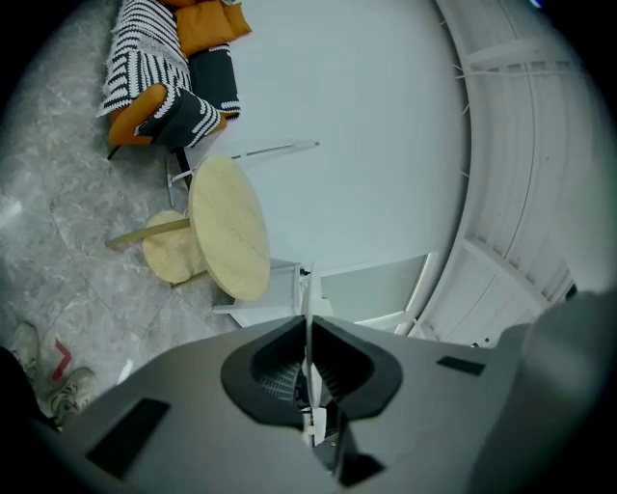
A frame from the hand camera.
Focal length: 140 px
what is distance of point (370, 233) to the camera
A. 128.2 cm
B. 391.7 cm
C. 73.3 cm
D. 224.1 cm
A
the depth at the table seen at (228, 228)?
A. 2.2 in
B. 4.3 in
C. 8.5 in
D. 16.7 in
D
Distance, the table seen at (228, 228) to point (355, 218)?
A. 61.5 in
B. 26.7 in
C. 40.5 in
C
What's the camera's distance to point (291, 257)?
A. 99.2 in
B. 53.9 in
B
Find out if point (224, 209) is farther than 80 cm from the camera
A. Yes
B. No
B
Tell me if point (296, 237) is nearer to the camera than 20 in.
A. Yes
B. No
B
